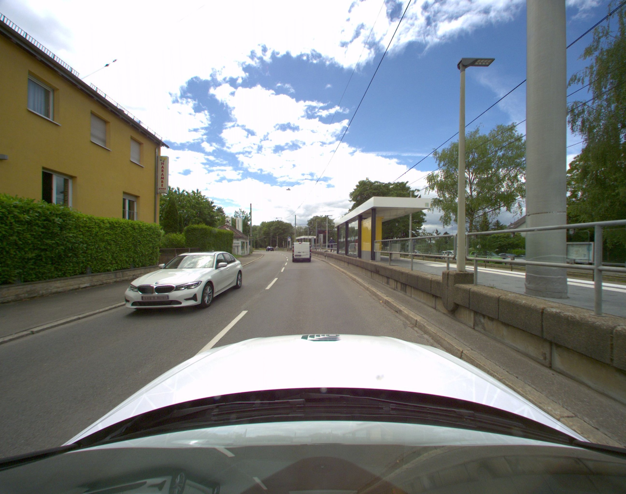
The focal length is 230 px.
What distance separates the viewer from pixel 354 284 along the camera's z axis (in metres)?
9.51

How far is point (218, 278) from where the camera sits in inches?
278

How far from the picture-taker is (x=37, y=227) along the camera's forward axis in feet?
21.2

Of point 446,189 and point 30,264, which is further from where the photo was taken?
point 446,189

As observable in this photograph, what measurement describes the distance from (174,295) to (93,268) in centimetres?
505

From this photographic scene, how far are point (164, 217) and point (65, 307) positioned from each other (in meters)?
14.9

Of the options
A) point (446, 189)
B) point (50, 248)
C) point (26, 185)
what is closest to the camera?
point (50, 248)

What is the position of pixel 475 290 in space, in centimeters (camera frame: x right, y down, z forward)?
(246, 69, 365)

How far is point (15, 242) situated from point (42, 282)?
4.35 feet

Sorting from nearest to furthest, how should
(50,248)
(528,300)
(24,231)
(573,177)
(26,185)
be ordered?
(528,300) < (24,231) < (50,248) < (26,185) < (573,177)

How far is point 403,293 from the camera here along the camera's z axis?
6.55m

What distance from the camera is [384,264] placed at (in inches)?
338

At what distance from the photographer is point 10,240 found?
5.88 metres

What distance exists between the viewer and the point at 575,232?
26125 millimetres

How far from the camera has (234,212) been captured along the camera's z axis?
225ft

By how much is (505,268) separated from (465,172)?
57.7 feet

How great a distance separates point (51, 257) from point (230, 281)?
5.05 metres

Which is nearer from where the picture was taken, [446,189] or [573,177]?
[573,177]

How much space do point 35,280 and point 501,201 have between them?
30.6 metres

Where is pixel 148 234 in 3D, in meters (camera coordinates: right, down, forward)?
(-8.00, -0.51, 11.13)

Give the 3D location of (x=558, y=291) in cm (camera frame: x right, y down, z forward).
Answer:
(350, 66, 340)

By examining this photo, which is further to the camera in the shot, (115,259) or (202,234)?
(202,234)

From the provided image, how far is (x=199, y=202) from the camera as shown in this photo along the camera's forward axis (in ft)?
75.1
